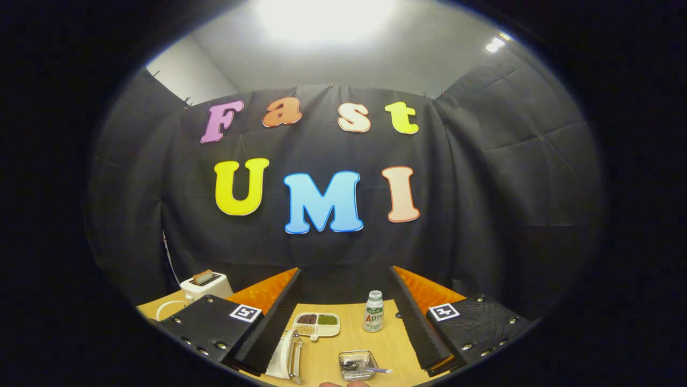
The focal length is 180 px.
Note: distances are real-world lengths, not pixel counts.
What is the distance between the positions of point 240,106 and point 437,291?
1189mm

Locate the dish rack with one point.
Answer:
[294,357]

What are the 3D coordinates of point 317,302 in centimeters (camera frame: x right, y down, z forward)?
(-14.8, 54.4, 68.5)

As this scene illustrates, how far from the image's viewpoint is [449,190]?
2.629ft

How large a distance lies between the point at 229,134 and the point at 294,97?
17.18 inches

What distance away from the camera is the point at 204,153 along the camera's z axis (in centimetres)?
68.2

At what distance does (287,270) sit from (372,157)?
0.710 metres

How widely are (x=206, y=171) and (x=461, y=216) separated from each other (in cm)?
133.2

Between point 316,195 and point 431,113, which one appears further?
point 431,113

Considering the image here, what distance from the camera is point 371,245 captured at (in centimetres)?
75.5

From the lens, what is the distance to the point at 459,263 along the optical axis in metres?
0.712

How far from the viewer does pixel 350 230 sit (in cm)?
75.1

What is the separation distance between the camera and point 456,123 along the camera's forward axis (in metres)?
0.787

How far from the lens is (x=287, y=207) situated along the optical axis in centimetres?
72.7

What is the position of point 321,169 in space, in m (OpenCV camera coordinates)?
(-0.125, -0.162, 0.768)

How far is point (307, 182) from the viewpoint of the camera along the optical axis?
75.2 centimetres

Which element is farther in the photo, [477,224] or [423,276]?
[423,276]

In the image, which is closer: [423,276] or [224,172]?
[224,172]
